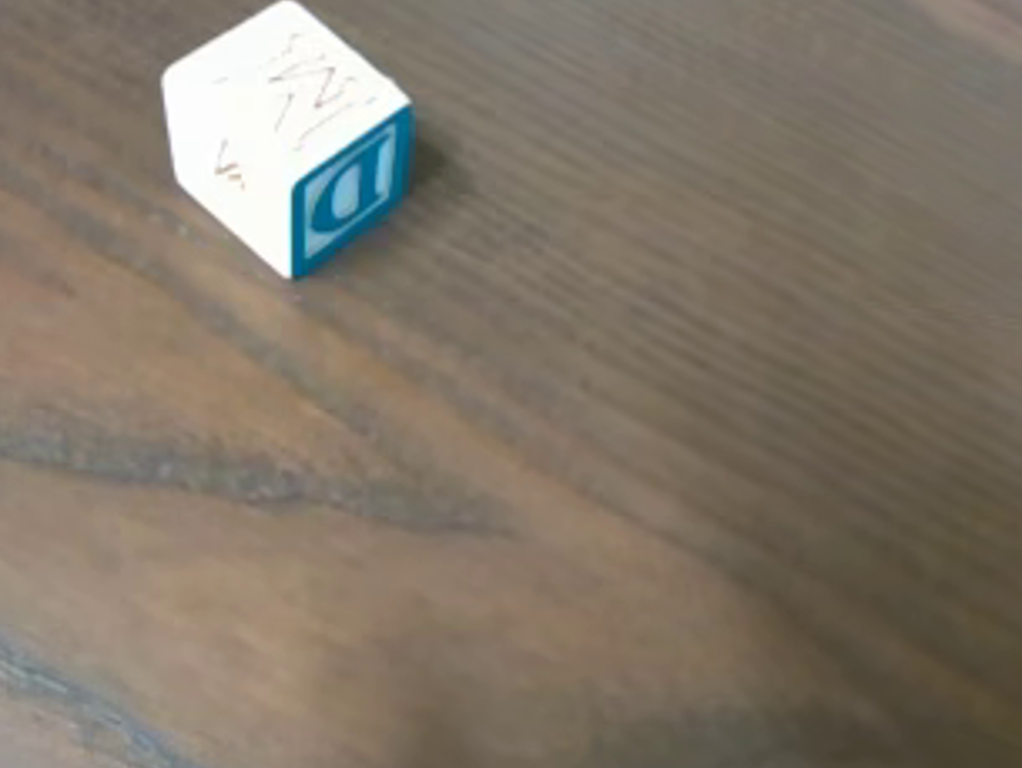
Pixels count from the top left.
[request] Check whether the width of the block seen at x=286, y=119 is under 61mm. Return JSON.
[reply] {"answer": true}
